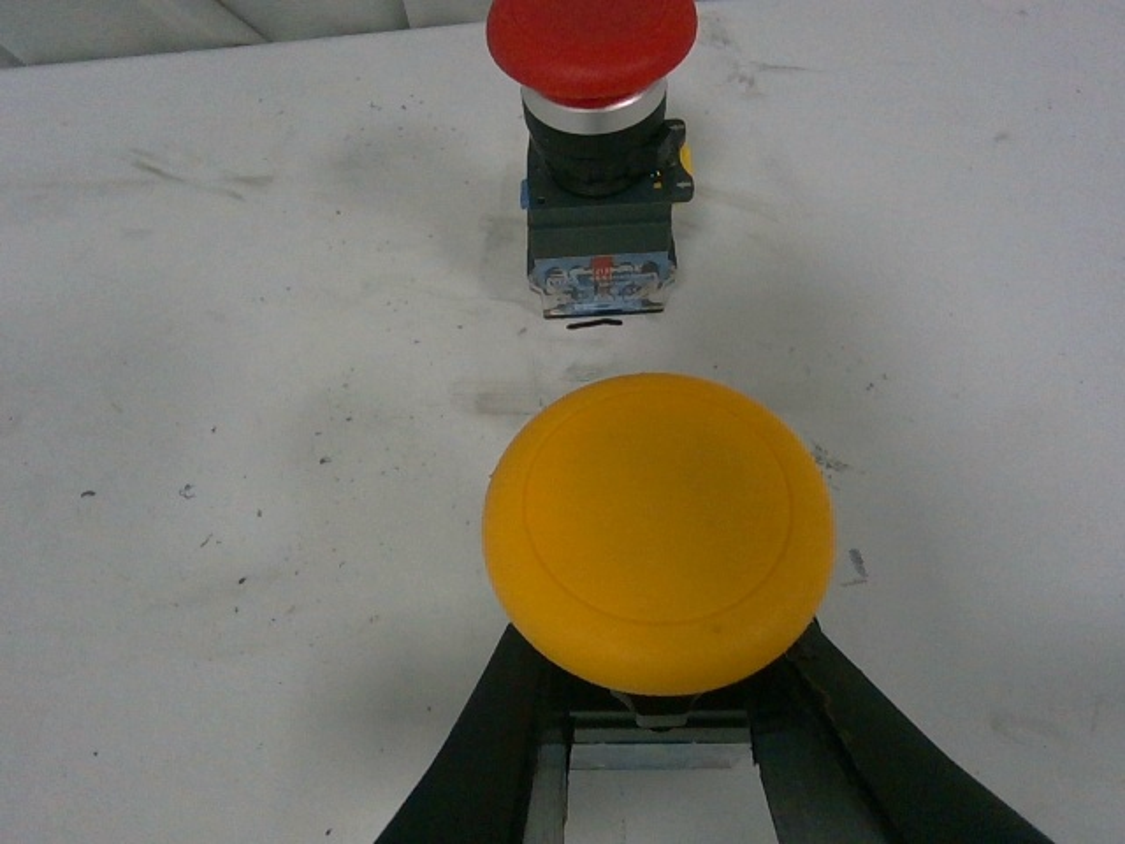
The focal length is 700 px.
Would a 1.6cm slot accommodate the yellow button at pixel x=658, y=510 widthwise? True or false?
false
